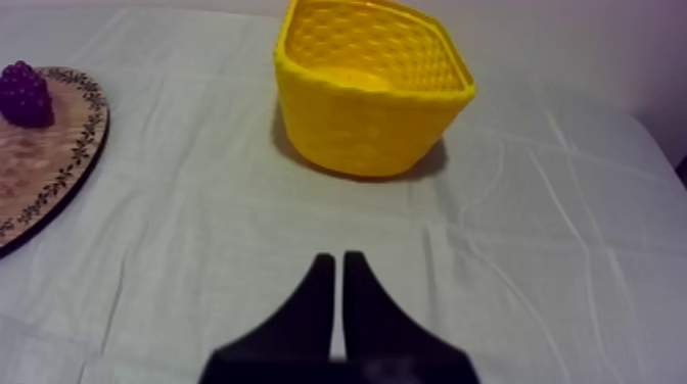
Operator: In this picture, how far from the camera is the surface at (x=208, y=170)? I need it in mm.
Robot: It's 346 mm away.
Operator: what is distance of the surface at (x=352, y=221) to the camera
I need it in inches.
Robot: Somewhere near 13.5 in.
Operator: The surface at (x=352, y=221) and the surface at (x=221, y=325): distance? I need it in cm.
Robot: Just about 14.3 cm.
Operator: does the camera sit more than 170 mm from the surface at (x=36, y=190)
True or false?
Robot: true
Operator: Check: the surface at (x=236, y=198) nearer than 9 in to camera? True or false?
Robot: false
